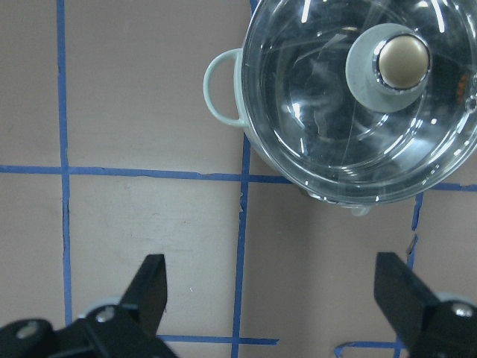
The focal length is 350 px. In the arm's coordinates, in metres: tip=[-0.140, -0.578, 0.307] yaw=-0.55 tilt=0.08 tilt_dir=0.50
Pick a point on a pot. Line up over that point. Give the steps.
Pot: pixel (356, 89)
Spot straight below the gripper: (249, 175)
Error right in the image ≈ 0.083 m
Error up in the image ≈ 0.092 m
Image right, in the arm's axes = (cos(yaw), sin(yaw)) = (cos(-0.55), sin(-0.55)) = (0.853, -0.523)
Image up, in the arm's axes = (-sin(yaw), cos(yaw)) = (0.523, 0.853)
Move = error right × image right + error up × image up = 0.083 × (0.853, -0.523) + 0.092 × (0.523, 0.853) = (0.119, 0.035) m
Goal = tip + move = (-0.140, -0.578) + (0.119, 0.035) = (-0.021, -0.543) m
Distance to move = √(0.119² + 0.035²) = 0.124 m
Lined up already (within 0.02 m)? 0.124 ≥ 0.02, so no
